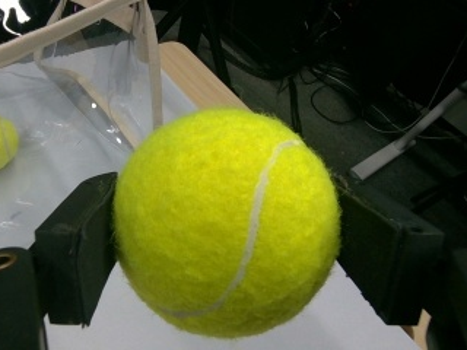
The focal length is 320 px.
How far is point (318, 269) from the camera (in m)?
0.08
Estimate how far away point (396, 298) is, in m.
0.07
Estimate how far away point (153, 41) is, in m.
0.26
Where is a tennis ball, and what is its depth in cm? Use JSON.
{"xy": [226, 207], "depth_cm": 7.0}
